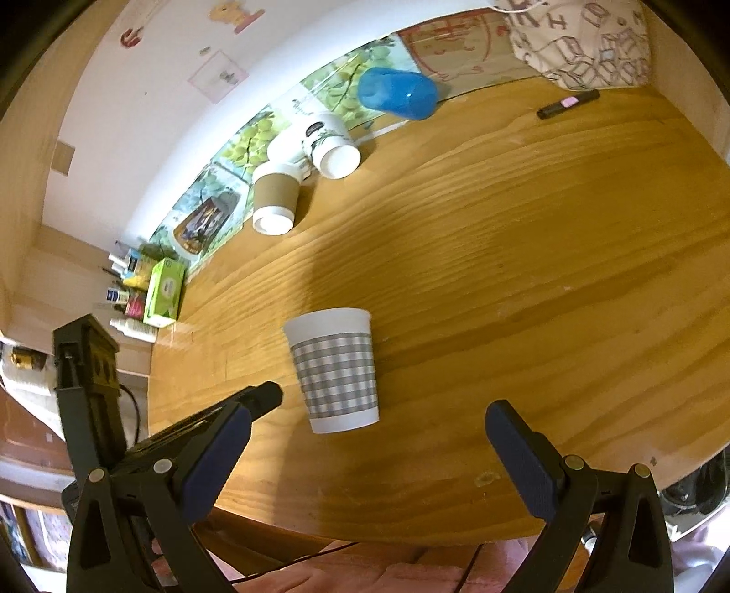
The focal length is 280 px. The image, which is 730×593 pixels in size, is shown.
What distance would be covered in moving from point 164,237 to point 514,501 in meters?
0.762

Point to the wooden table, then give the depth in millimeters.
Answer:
(502, 255), 204 millimeters

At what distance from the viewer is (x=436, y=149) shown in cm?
26.2

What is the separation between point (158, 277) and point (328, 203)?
41.4 cm

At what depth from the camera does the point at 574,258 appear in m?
0.172

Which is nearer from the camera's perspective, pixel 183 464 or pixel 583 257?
pixel 183 464

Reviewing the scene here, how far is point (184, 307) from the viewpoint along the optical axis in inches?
18.76

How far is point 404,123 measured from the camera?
0.299 metres

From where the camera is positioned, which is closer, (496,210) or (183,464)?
(183,464)

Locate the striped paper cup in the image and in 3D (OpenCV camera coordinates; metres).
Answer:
(335, 376), at (-0.023, 0.038, 0.193)

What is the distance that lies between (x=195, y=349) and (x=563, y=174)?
555mm

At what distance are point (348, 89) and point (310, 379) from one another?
0.405m

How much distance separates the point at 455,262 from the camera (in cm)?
22.3

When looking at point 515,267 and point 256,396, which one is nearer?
point 256,396

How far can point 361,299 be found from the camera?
0.857ft

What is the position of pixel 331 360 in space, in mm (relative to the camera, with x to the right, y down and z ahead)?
(-26, 27, 192)

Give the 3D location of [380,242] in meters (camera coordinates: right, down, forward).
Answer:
(0.011, -0.077, 0.267)

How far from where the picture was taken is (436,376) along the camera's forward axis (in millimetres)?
209

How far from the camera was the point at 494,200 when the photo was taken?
21.7 centimetres
